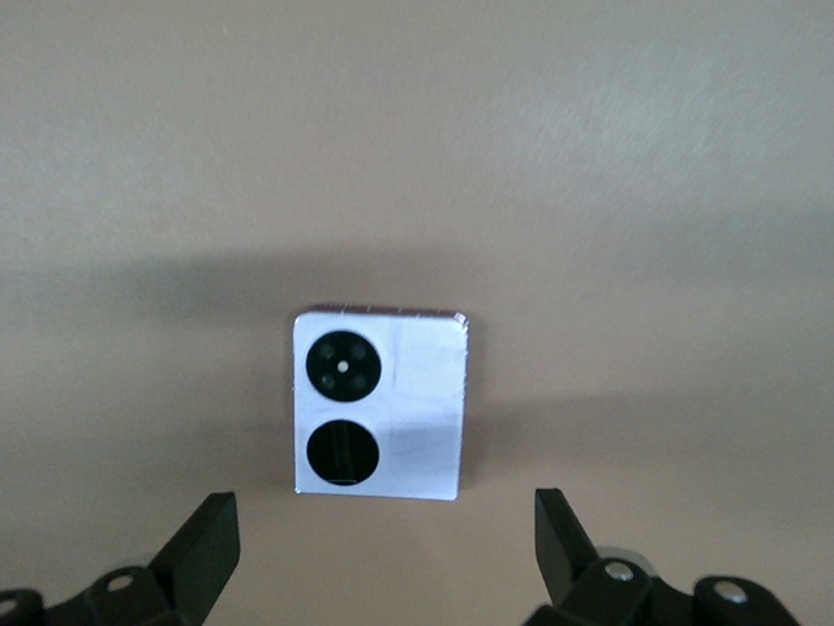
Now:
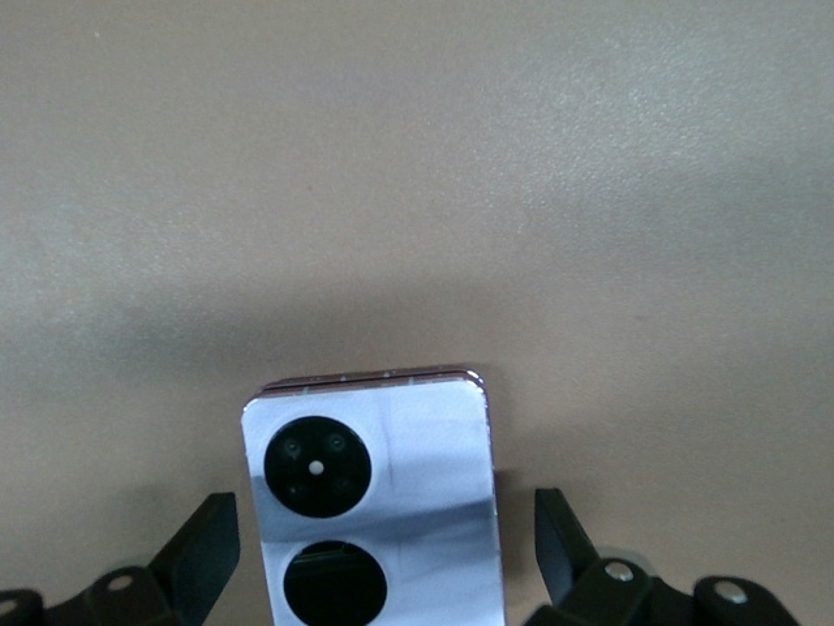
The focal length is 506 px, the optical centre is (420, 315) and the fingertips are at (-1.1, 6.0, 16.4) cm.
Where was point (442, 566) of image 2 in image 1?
[419, 448]
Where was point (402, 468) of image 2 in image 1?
[402, 376]
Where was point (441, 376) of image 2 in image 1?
[439, 315]
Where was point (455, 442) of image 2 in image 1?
[442, 363]
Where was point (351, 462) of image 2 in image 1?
[367, 366]
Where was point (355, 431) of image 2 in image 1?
[373, 345]
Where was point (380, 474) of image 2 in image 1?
[386, 378]
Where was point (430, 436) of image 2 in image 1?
[425, 356]
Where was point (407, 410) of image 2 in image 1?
[412, 335]
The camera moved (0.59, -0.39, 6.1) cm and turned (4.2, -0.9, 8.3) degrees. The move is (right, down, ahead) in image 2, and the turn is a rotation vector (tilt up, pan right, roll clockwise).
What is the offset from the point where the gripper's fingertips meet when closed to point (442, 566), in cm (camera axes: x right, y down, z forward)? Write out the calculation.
Match in image 1: (419, 448)
Lens distortion: small
Corrected for the turn = (419, 448) rotated by (-4.2, 0.9, -8.3) degrees = (449, 487)
Disparity in y = 487 - 566 = -79 px
Pixels from centre = 487 - 315 = 172 px
Depth = (focal length * move down - pixels from centre * move ahead) / disparity = (506 * (-0.39) - 172 * 6.1) / (-79) = (-197.34 - 1049.2) / (-79) = -1246.54 / (-79) = 15.8 cm
Right of the camera = (x - centre x) * depth / focal length = (442 - 420) * 15.8 / 506 = 0.7 cm
Down from the camera = (y - centre y) * depth / focal length = (566 - 315) * 15.8 / 506 = 7.8 cm
Offset = (right, down, depth) - fingertips = (0.7, 7.8, 15.8) - (-1.1, 6.0, 16.4) = (1.8, 1.8, -0.6) cm
Would closing now pinch that exact spot? no
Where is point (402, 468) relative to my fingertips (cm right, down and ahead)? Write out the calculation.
Match in image 1: (402, 376)
Lens distortion: small
Corrected for the turn = (402, 376) rotated by (-4.2, 0.9, -8.3) degrees = (422, 415)
Disparity in y = 415 - 468 = -53 px
Pixels from centre = 415 - 315 = 100 px
Depth = (focal length * move down - pixels from centre * move ahead) / disparity = (506 * (-0.39) - 100 * 6.1) / (-53) = (-197.34 - 610) / (-53) = -807.34 / (-53) = 15.2 cm
Right of the camera = (x - centre x) * depth / focal length = (402 - 420) * 15.2 / 506 = -0.5 cm
Down from the camera = (y - centre y) * depth / focal length = (468 - 315) * 15.2 / 506 = 4.6 cm
Offset = (right, down, depth) - fingertips = (-0.5, 4.6, 15.2) - (-1.1, 6.0, 16.4) = (0.6, -1.4, -1.2) cm
Would closing now pinch that exact spot? maybe
